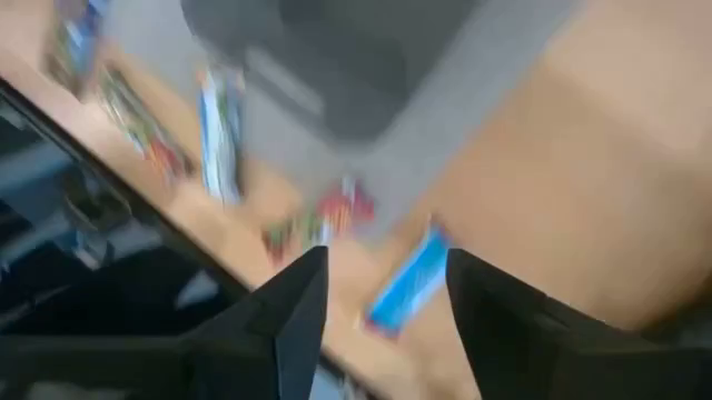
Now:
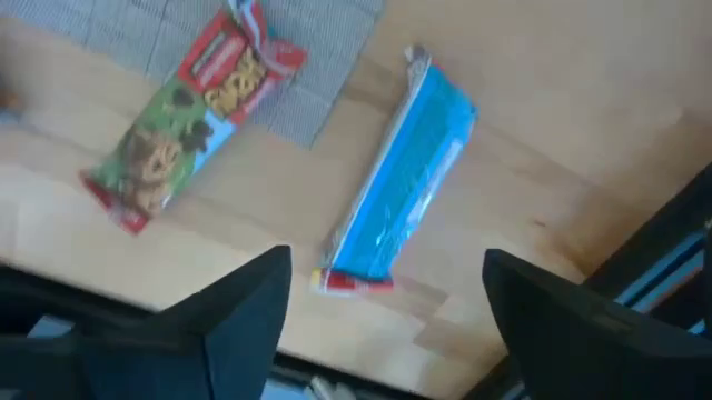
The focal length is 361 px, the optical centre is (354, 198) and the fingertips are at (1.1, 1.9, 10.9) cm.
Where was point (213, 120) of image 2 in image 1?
[325, 225]
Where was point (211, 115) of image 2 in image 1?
[325, 223]
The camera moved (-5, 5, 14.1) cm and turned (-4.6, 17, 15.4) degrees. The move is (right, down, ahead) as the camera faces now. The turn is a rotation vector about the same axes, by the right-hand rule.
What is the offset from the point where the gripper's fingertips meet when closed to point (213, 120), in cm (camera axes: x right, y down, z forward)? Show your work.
Match in image 1: (325, 225)
Lens distortion: small
Corrected for the turn = (325, 225) rotated by (4.6, -17, -15.4) degrees = (218, 219)
Parallax in y = 219 - 120 = 99 px
Pixels from centre = 219 - 198 = 21 px
Depth = (focal length * move down - pixels from centre * move ahead) / parallax = (361 * 5 - 21 * 14.1) / 99 = (1805 - 296.1) / 99 = 1508.9 / 99 = 15.2 cm
Right of the camera = (x - centre x) * depth / focal length = (213 - 354) * 15.2 / 361 = -5.9 cm
Down from the camera = (y - centre y) * depth / focal length = (120 - 198) * 15.2 / 361 = -3.3 cm
Offset = (right, down, depth) - fingertips = (-5.9, -3.3, 15.2) - (1.1, 1.9, 10.9) = (-7.0, -5.2, 4.3) cm
Between the fingers? no
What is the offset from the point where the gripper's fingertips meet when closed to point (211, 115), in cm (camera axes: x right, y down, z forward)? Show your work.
Match in image 1: (325, 223)
Lens distortion: small
Corrected for the turn = (325, 223) rotated by (4.6, -17, -15.4) degrees = (217, 217)
Parallax in y = 217 - 115 = 102 px
Pixels from centre = 217 - 198 = 19 px
Depth = (focal length * move down - pixels from centre * move ahead) / parallax = (361 * 5 - 19 * 14.1) / 102 = (1805 - 267.9) / 102 = 1537.1 / 102 = 15.1 cm
Right of the camera = (x - centre x) * depth / focal length = (211 - 354) * 15.1 / 361 = -6.0 cm
Down from the camera = (y - centre y) * depth / focal length = (115 - 198) * 15.1 / 361 = -3.5 cm
Offset = (right, down, depth) - fingertips = (-6.0, -3.5, 15.1) - (1.1, 1.9, 10.9) = (-7.1, -5.4, 4.2) cm
Between the fingers? no
